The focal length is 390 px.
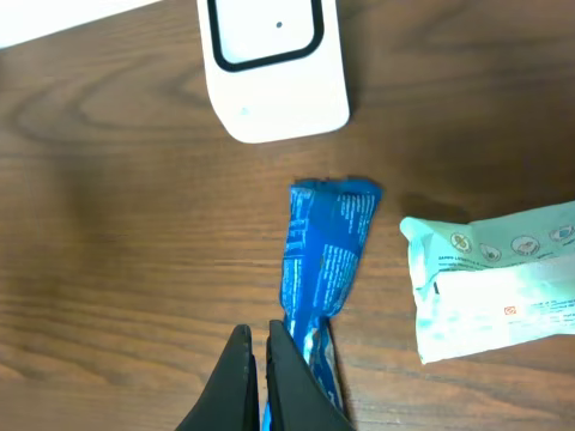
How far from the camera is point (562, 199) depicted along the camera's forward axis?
0.243m

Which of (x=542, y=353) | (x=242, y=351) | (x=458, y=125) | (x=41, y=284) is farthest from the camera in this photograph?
(x=41, y=284)

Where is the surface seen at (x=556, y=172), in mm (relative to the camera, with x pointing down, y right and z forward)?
(-25, 159, 247)

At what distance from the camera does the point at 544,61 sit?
0.865 feet

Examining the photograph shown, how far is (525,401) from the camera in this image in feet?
0.736

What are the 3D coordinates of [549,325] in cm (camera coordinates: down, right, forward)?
(5.4, 12.8, 20.3)

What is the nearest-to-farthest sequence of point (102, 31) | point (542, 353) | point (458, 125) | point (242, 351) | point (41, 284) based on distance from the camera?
point (242, 351)
point (542, 353)
point (458, 125)
point (41, 284)
point (102, 31)

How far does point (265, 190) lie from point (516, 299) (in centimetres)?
16.8

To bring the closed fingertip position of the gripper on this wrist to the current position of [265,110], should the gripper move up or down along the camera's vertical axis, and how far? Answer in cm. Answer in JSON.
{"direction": "up", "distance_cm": 10.4}

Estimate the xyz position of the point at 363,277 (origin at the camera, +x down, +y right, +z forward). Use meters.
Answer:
(0.040, 0.049, 0.260)

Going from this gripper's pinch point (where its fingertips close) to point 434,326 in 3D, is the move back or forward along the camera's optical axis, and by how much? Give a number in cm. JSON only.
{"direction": "forward", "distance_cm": 12.7}

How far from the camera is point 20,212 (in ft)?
1.145

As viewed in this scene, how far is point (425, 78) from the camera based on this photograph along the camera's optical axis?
281 mm

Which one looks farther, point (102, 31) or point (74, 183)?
point (102, 31)

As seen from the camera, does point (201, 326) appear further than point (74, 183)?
No

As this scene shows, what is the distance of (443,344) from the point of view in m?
0.218

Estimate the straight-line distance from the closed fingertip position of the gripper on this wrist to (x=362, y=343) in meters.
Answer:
0.172

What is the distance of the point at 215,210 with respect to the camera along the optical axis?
11.72 inches

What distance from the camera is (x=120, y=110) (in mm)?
346

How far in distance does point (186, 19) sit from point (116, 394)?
0.327 m

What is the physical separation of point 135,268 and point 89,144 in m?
0.134

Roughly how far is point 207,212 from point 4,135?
0.862ft

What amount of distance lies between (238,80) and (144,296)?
6.99 inches

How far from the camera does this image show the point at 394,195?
0.876 feet

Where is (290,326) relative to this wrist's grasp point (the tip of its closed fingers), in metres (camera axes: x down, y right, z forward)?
(0.037, 0.011, 0.159)

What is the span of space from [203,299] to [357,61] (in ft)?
0.696

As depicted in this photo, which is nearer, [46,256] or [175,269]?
[175,269]
